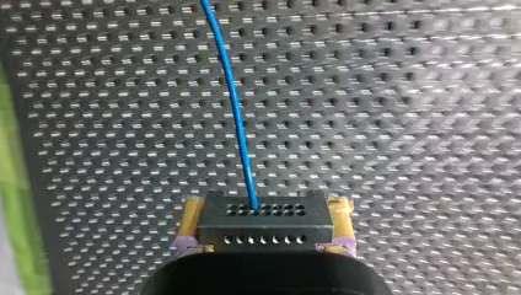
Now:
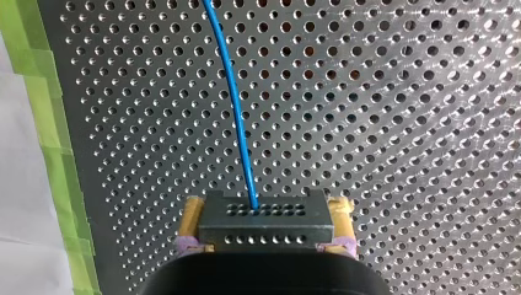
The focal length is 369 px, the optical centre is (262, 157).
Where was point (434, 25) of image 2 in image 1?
[380, 52]
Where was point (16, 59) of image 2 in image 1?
out of view
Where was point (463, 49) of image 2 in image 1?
[410, 75]
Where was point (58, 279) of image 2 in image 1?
out of view
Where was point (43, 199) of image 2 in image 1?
out of view
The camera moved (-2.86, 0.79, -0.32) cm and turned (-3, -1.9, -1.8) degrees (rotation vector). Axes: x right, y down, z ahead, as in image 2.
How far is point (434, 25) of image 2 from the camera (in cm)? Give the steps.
Match in image 1: (380, 52)
Lens distortion: small
With the camera's turn undone = (380, 52) rotated by (3, 1.9, 1.8) degrees = (399, 34)
Parallax in x = 399 - 434 = -35 px
Pixels from centre = 399 - 262 = 137 px
Depth = (focal length × move right - pixels from centre × move ahead) / parallax = (369 × (-2.86) - 137 × (-0.32)) / (-35) = (-1055.34 - (-43.84)) / (-35) = -1011.5 / (-35) = 28.9 cm
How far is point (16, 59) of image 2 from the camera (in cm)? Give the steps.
Match in image 1: out of view, so can't triangulate
Depth ≈ 37.7 cm
